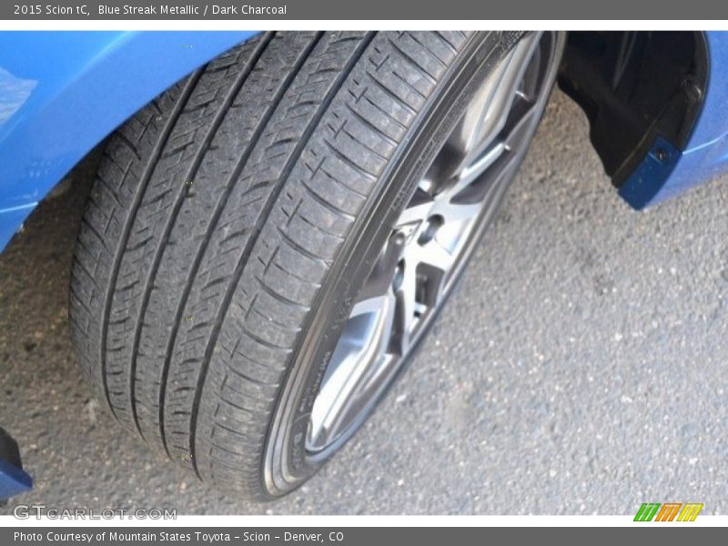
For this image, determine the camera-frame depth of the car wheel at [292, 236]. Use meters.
1.372 m

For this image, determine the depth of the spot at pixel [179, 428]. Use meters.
1.521 m

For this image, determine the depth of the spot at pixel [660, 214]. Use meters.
2.020 m

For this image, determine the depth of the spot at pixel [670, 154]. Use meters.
1.623 m

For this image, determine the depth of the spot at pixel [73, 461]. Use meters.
1.750 m

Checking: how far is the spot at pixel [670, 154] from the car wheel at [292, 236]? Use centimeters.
49.4 cm

